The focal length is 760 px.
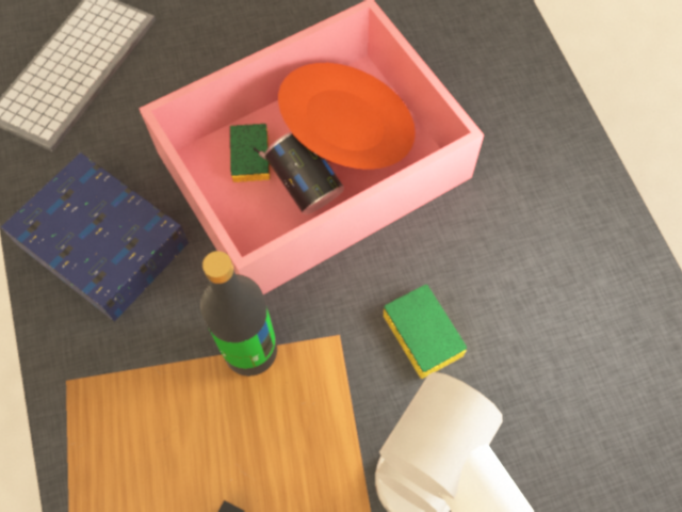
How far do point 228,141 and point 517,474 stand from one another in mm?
668

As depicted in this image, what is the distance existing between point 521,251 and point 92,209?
2.090 ft

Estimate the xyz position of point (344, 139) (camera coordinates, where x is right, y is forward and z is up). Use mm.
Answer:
(6, 1140, 175)

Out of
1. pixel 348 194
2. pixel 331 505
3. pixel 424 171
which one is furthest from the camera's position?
pixel 348 194

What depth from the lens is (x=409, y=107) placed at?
1244 mm

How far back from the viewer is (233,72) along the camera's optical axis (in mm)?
1140

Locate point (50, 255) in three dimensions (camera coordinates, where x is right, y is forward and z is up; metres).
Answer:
(-0.408, 1.082, 0.001)

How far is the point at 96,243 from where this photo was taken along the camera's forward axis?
1.089m

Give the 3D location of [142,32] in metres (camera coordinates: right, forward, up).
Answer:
(-0.339, 1.310, 0.382)

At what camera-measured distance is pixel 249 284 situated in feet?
2.941

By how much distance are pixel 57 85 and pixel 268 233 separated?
442mm

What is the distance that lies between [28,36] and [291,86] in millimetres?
505

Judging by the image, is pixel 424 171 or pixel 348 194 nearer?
pixel 424 171

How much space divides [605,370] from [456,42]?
611mm

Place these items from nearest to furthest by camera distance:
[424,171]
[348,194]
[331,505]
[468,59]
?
[331,505] → [424,171] → [348,194] → [468,59]

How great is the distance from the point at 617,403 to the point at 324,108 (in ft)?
1.991

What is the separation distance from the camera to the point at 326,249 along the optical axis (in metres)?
1.111

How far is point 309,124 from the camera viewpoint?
1134mm

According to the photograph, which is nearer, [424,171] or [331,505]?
[331,505]

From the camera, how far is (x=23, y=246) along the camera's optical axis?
3.635ft

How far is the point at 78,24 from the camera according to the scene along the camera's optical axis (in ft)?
4.309

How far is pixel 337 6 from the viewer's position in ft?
4.409
